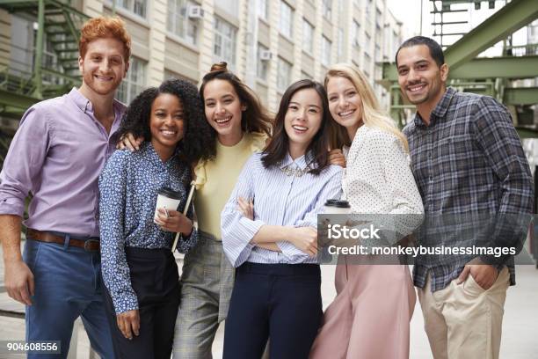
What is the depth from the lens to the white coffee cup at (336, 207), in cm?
259.6
